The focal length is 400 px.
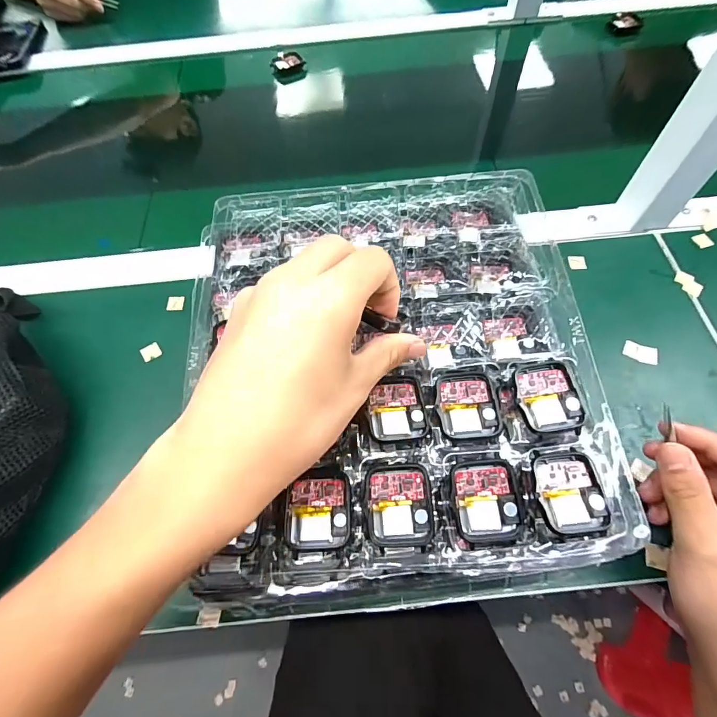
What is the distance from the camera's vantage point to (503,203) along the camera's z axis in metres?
0.336

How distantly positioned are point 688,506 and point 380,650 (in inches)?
11.59

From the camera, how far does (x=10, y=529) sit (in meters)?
0.293

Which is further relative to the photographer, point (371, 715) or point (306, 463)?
point (371, 715)

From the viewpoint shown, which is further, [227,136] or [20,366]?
[227,136]

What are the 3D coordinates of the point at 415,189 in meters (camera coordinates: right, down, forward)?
(0.049, -0.145, 0.337)

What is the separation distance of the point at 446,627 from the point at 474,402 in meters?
0.262

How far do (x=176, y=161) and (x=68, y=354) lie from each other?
3.321ft

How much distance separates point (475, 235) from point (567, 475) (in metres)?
0.199

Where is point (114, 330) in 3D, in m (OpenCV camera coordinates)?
(-0.253, -0.031, 0.422)

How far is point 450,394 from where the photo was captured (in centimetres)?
26.1

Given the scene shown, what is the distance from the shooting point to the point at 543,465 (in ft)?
0.793

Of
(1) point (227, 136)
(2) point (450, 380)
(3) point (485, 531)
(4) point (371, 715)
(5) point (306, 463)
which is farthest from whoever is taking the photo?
(1) point (227, 136)

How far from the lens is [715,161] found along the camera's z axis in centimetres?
33.3

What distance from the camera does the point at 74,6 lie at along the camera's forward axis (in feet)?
2.091

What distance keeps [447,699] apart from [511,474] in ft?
0.870

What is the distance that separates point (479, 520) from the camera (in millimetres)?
232

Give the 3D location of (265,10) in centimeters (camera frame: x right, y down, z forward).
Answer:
(-20.1, -75.9, 84.8)

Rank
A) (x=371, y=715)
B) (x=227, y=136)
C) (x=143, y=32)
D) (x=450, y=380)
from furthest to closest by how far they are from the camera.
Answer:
(x=227, y=136), (x=143, y=32), (x=371, y=715), (x=450, y=380)

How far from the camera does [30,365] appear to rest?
32.3 cm

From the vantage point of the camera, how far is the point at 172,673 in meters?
0.869

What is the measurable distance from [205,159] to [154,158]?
162mm

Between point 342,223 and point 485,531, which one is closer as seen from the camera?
point 485,531
